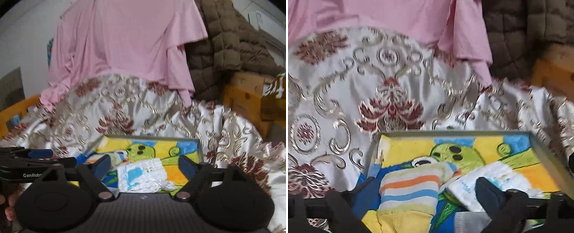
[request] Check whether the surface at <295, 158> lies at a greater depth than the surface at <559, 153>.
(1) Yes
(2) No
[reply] 2
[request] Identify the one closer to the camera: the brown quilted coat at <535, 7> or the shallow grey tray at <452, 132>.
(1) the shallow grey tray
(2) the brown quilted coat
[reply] 1
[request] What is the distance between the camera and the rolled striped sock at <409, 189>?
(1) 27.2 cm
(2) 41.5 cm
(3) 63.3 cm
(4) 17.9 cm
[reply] 1
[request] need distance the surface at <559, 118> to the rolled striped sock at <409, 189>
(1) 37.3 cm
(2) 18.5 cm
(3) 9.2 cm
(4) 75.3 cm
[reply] 1
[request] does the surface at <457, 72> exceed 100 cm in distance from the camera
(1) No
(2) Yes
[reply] 1
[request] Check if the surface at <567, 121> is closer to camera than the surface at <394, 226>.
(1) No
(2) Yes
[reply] 1
